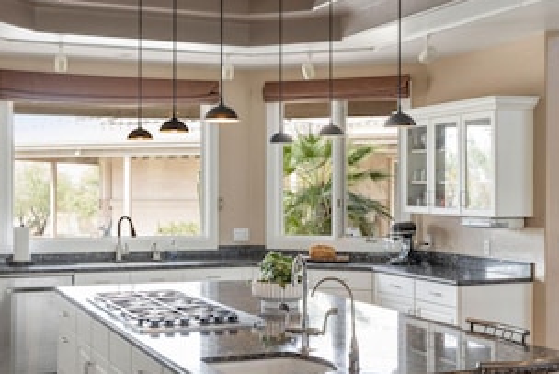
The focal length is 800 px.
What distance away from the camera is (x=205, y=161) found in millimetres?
7264

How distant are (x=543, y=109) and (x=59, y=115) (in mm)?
3937

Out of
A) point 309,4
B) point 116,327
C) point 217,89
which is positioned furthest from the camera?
point 217,89

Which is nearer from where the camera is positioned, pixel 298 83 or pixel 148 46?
pixel 148 46

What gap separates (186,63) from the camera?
6959mm

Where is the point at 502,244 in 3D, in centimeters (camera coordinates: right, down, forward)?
(162, 42, 595)

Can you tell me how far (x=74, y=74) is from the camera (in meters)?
6.74

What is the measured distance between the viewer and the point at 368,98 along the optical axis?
23.1 ft

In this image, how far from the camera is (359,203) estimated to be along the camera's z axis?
7.18 metres

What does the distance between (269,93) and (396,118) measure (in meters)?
2.95

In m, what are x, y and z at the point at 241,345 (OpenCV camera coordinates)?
(-0.14, 0.60, 3.04)

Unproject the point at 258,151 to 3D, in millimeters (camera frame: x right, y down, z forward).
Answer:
(-198, -318, 7360)

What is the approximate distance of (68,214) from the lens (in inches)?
272

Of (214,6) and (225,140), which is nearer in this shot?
(214,6)

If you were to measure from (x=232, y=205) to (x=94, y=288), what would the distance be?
2.66 meters

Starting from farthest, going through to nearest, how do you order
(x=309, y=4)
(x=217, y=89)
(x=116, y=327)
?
(x=217, y=89)
(x=309, y=4)
(x=116, y=327)

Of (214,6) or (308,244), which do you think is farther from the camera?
(308,244)

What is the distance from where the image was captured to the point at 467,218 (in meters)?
5.96

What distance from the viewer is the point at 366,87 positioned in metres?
6.96

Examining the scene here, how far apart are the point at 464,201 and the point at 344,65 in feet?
5.88

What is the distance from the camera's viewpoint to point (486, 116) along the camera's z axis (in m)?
5.67

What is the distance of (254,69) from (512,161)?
252cm

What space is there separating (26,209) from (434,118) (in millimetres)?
3431
